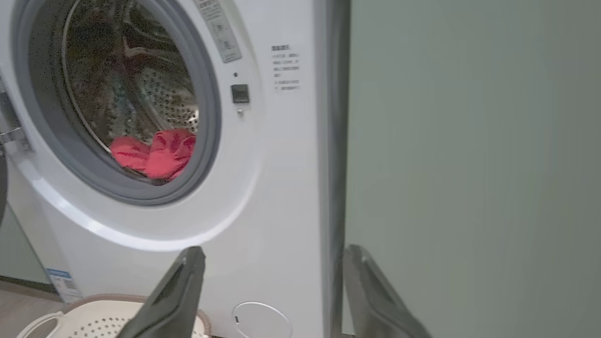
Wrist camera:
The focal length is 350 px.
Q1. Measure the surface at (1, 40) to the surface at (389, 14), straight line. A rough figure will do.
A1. ~55 cm

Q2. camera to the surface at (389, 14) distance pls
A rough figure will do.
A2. The surface at (389, 14) sits about 40 cm away.

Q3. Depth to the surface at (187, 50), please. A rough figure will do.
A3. Somewhere near 46 cm.

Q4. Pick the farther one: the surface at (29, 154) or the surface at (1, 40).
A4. The surface at (29, 154) is further away.

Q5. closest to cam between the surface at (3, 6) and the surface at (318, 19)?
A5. That's the surface at (318, 19).

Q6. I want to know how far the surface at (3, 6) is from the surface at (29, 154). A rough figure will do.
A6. 24 cm

